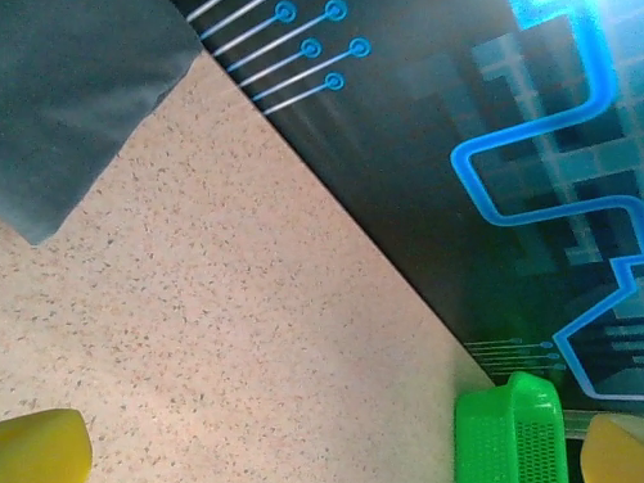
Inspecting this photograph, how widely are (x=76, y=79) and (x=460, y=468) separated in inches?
26.31

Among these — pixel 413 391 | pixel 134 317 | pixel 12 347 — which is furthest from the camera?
pixel 413 391

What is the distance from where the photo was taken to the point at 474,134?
1.526ft

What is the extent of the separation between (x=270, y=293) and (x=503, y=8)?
11.92 inches

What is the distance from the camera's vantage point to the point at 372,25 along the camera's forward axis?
0.406m

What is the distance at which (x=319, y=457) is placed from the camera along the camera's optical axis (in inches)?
19.05

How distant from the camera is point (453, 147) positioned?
1.587ft

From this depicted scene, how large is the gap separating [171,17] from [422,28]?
191 millimetres

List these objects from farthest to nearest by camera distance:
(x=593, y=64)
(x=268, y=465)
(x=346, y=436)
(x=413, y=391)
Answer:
1. (x=413, y=391)
2. (x=346, y=436)
3. (x=268, y=465)
4. (x=593, y=64)

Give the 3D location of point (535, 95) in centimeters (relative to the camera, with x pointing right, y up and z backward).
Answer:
(17.9, 12.2, -41.8)

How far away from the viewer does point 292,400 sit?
1.536 feet

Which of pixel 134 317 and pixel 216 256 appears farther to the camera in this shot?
pixel 216 256

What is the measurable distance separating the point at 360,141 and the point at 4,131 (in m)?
0.319

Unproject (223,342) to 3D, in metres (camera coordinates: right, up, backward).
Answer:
(-0.082, -0.084, -0.415)

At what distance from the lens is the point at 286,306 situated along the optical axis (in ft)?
1.580

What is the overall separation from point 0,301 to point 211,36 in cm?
28.4

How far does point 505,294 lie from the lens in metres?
0.654

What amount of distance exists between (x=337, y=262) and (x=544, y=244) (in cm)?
23.5

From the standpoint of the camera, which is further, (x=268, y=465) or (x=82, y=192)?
(x=268, y=465)

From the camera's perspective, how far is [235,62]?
466 mm

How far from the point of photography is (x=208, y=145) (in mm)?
438

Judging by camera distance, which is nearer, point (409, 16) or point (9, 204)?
point (9, 204)

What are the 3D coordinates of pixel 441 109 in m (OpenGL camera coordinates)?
(0.108, 0.119, -0.452)
